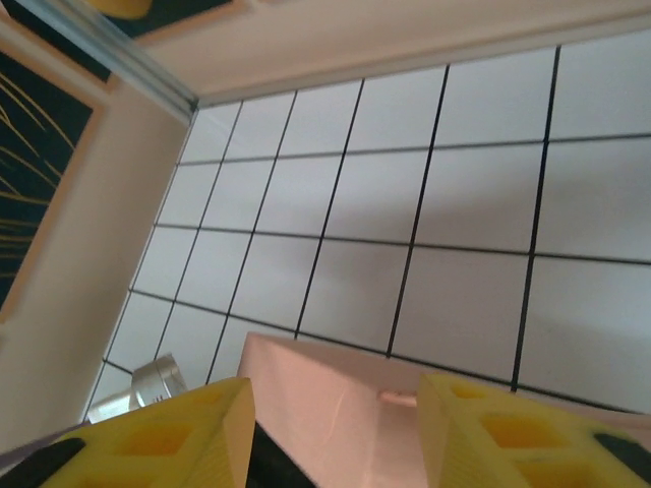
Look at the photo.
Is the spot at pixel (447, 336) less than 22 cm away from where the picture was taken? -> no
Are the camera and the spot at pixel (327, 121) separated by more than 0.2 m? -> yes
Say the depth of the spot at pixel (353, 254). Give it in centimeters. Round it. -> 40 cm
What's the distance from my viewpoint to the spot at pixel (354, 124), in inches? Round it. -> 18 in
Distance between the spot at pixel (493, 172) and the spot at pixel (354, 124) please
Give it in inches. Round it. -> 7 in
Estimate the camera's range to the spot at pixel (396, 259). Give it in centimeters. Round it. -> 37 cm
